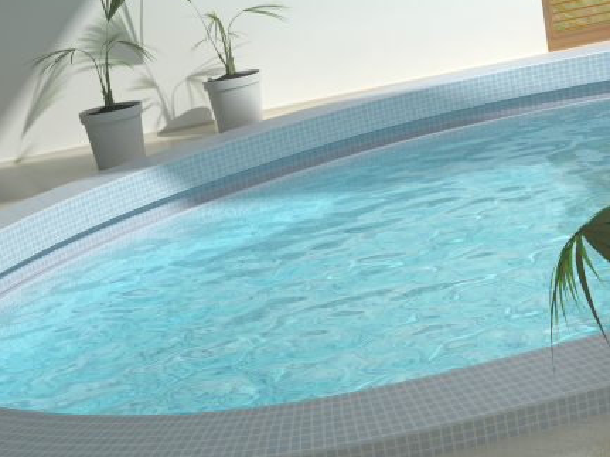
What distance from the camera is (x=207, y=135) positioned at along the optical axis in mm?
8762

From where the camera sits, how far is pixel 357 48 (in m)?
9.30

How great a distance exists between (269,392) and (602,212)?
2314 millimetres

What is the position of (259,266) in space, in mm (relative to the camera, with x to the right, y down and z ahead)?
(-223, 189, 6208)

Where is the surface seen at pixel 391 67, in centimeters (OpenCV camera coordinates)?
(65, -120, 936)

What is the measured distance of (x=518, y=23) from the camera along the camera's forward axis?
9.44 metres

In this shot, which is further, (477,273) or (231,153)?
(231,153)

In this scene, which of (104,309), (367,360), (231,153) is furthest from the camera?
(231,153)

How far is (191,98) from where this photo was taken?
9180 millimetres

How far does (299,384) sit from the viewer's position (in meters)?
4.58

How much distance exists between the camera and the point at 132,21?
9.00 meters

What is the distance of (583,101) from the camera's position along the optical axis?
8854 millimetres

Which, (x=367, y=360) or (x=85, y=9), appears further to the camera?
(x=85, y=9)

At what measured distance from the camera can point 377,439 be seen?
125 inches

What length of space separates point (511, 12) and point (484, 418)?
6.65m

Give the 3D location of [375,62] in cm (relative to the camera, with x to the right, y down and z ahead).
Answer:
(53, -123, 933)

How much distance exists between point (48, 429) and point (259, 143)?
14.9 feet

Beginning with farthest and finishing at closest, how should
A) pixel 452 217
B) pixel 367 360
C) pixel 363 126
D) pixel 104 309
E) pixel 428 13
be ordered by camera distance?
1. pixel 428 13
2. pixel 363 126
3. pixel 452 217
4. pixel 104 309
5. pixel 367 360

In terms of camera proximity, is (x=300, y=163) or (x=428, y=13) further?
(x=428, y=13)

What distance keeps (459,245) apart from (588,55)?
3320 mm

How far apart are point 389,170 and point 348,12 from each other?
6.17 feet

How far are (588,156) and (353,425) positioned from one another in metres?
4.33

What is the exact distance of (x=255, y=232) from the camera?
22.6 feet
